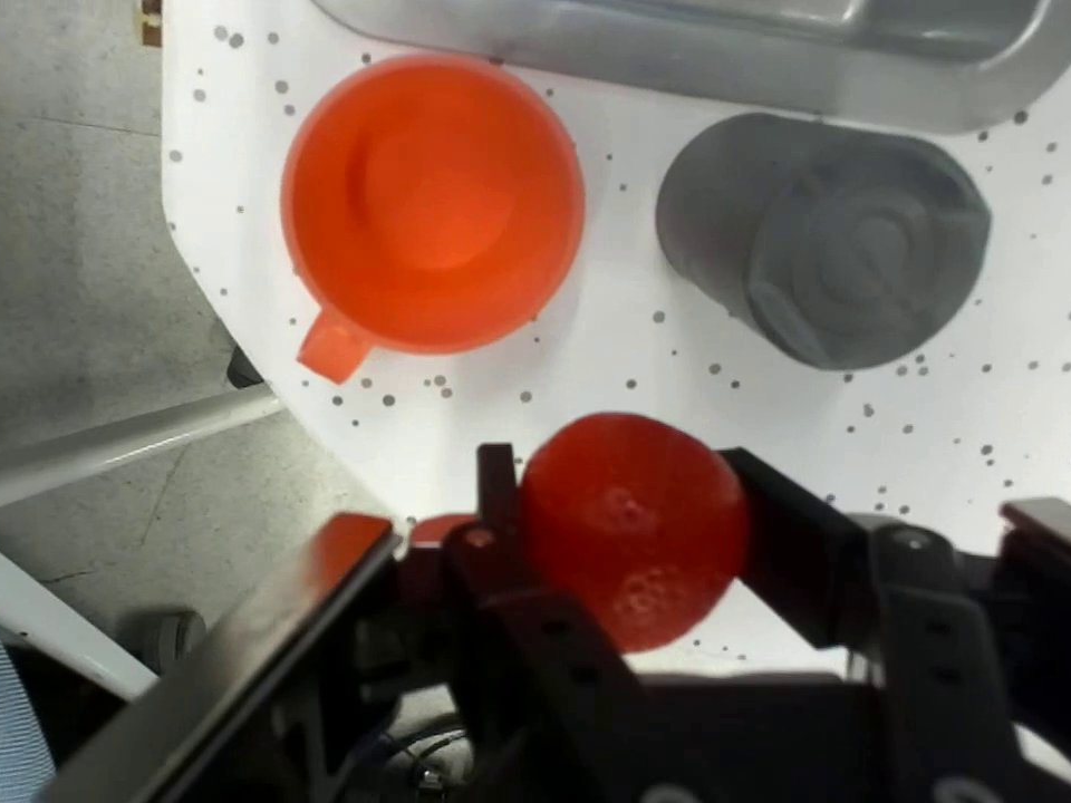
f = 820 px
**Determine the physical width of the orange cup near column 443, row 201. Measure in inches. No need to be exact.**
Around 2 inches.

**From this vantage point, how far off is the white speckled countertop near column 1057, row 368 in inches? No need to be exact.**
Around 9 inches.

